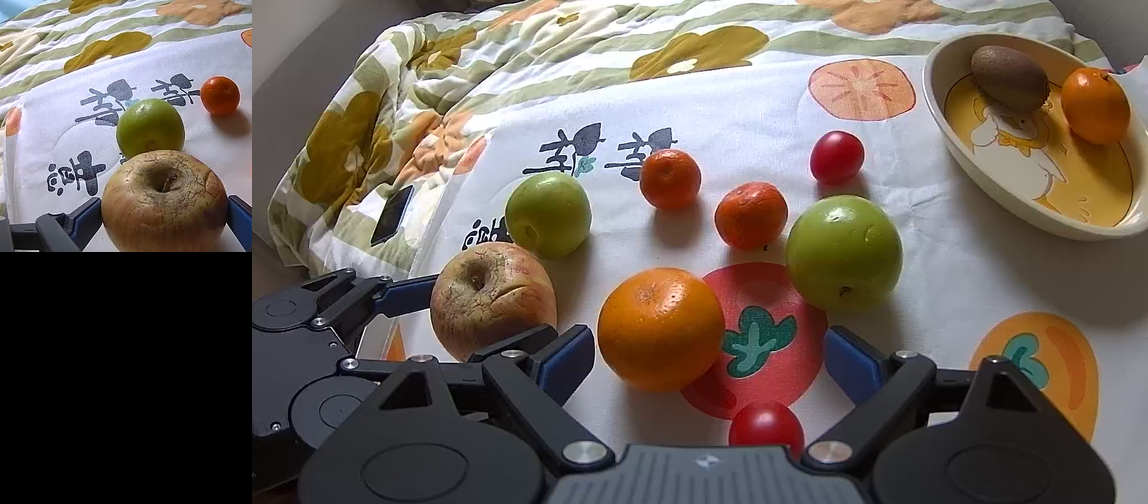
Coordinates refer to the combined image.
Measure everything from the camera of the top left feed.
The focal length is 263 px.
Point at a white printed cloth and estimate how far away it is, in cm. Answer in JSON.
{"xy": [56, 123], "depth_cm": 25.8}
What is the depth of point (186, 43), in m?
0.335
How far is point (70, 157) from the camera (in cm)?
22.8
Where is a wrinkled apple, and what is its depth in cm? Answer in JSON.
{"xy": [164, 210], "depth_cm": 11.7}
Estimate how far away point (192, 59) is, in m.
0.307
